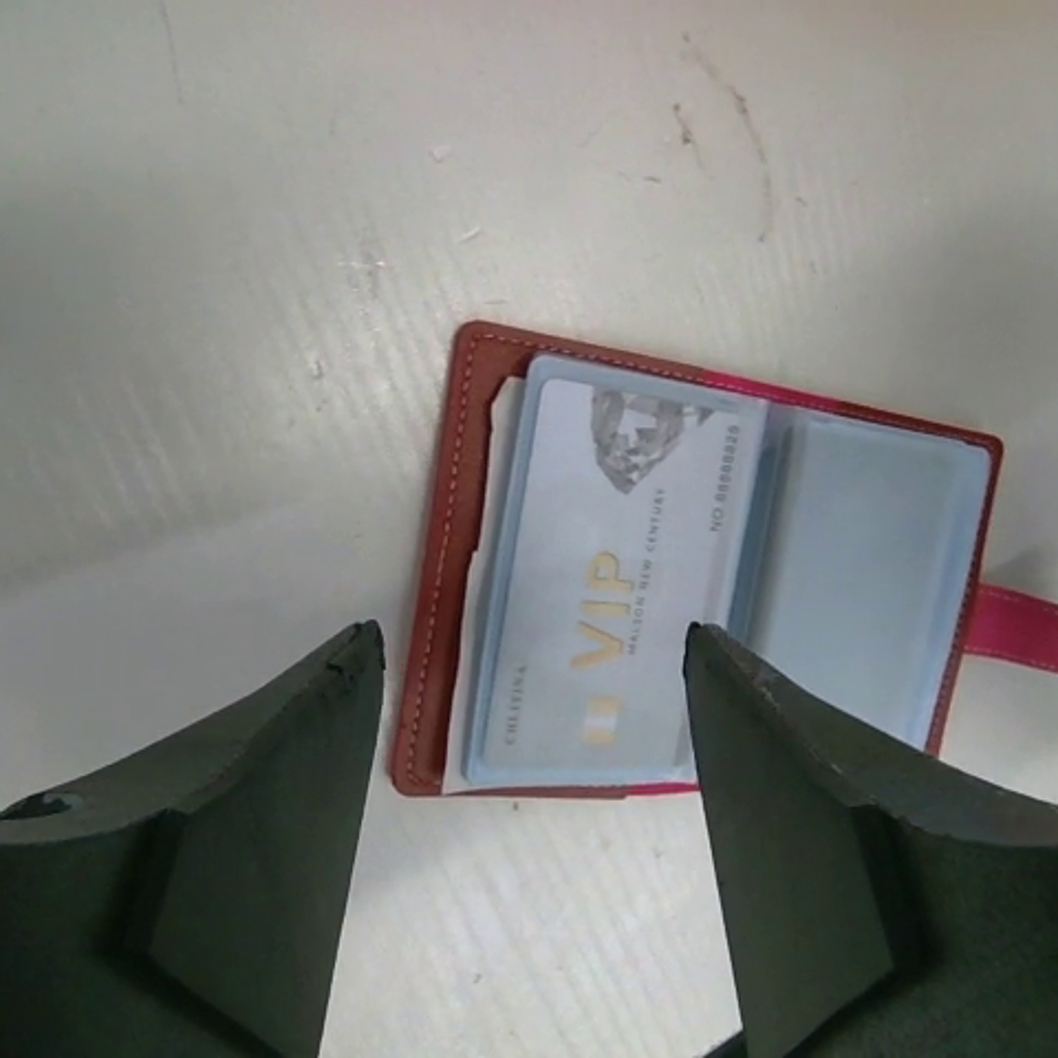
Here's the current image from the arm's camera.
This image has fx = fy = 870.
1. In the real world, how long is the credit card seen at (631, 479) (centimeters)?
9.4 centimeters
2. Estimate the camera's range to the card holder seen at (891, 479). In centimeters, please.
21.9 centimeters
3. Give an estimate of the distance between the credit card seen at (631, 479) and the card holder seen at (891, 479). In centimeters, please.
7.2 centimeters
